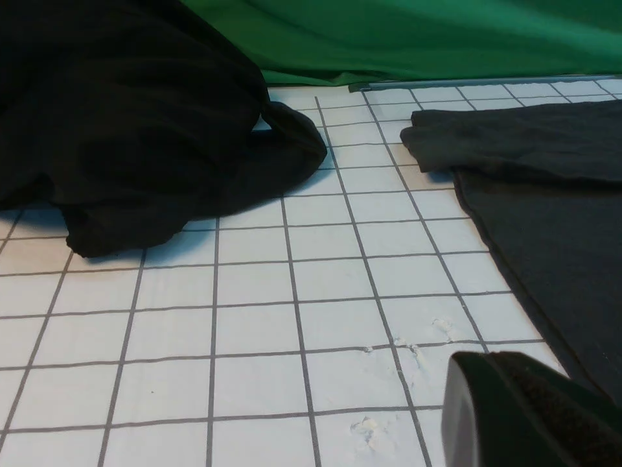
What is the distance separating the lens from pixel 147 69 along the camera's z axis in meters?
0.413

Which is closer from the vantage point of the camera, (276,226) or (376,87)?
(276,226)

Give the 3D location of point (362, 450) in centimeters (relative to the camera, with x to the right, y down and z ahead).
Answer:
(2.3, 9.8, 26.5)

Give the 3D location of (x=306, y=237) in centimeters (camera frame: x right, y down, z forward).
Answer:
(-0.3, 0.3, 39.3)

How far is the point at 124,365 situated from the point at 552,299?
0.241 m

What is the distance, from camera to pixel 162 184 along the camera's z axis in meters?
0.366

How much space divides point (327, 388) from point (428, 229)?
15.6cm

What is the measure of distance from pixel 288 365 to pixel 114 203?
145 mm

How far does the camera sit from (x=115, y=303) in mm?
337

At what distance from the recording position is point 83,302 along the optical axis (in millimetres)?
337

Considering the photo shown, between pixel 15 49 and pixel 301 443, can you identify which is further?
pixel 15 49

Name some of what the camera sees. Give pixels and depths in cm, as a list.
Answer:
- tablecloth (245, 324): 32.6 cm

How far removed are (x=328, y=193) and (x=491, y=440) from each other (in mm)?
358

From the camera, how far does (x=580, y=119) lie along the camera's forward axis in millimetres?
537

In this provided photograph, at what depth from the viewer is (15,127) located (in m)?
0.404

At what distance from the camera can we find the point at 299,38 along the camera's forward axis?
600mm

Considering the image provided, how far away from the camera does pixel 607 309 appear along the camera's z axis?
339mm

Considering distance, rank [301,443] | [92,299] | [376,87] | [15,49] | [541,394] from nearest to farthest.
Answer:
[541,394], [301,443], [92,299], [15,49], [376,87]
